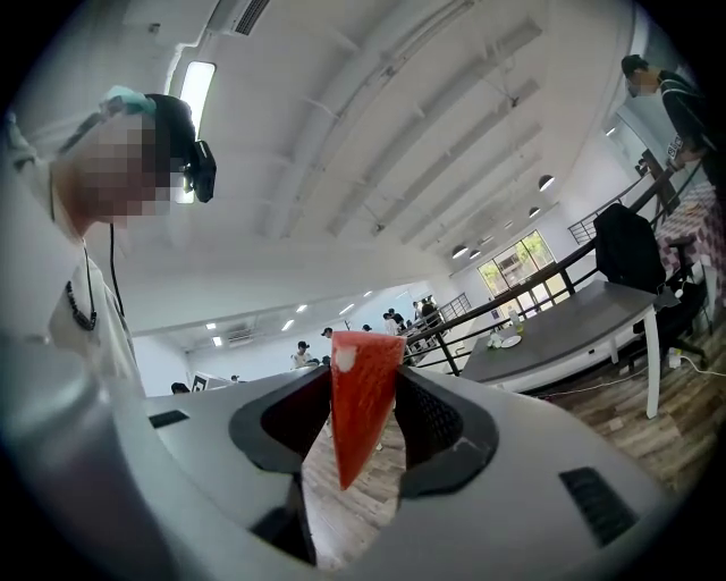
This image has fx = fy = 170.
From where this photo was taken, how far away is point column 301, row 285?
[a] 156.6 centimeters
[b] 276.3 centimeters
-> b
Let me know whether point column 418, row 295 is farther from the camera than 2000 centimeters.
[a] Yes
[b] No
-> b
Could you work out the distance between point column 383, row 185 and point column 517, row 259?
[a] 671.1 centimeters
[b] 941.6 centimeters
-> a
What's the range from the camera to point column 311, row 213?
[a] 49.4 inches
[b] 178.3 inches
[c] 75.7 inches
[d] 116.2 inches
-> d
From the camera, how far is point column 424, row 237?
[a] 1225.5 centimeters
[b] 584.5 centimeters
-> b
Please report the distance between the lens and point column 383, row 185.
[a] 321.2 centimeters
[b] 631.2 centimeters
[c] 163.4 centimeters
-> a
